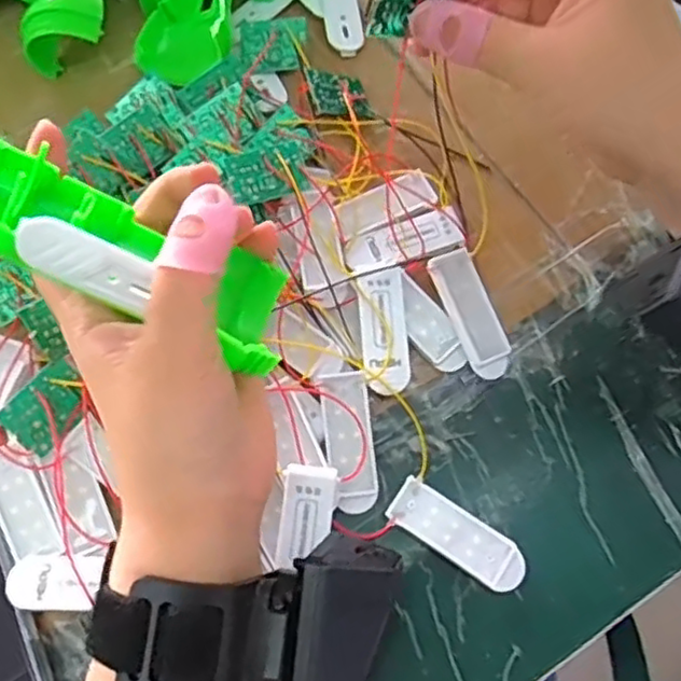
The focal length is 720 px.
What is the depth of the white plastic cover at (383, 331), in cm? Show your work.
Edge pixels: (377, 272), (390, 395)
Actual size ≈ 5.4 cm
Apparent size = √((390 - 377)² + (395 - 272)²) = 124 px
Depth = focal length · actual size / apparent size = 720 · 5.4 / 124 = 31.4 cm
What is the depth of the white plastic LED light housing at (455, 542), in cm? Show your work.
Edge pixels: (395, 495), (523, 580)
Actual size ≈ 6.3 cm
Apparent size = √((523 - 395)² + (580 - 495)²) = 154 px
Depth = focal length · actual size / apparent size = 720 · 6.3 / 154 = 29.5 cm
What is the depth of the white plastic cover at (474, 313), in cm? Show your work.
Edge pixels: (443, 254), (499, 377)
Actual size ≈ 6.0 cm
Apparent size = √((499 - 443)² + (377 - 254)²) = 135 px
Depth = focal length · actual size / apparent size = 720 · 6.0 / 135 = 32.0 cm
